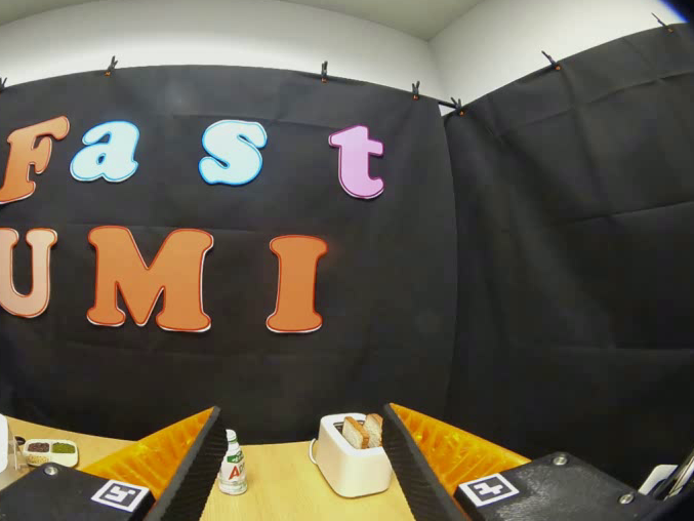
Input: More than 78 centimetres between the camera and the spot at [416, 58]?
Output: Yes.
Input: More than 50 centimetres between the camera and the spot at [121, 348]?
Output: Yes.
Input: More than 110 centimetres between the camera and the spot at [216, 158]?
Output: No.
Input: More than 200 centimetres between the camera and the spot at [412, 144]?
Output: No.
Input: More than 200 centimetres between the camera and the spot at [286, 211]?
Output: No.
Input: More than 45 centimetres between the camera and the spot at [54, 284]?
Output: Yes.
